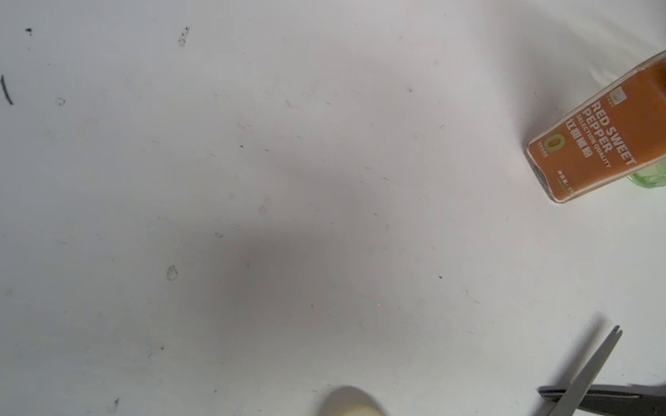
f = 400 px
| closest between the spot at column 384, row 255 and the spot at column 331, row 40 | spot at column 384, row 255 |
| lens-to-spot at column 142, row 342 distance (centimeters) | 16.6 |
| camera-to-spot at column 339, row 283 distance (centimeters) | 19.1 |
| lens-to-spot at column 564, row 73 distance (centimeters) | 28.0 |
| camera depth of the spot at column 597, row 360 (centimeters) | 21.2 |
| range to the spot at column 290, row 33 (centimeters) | 22.7 |
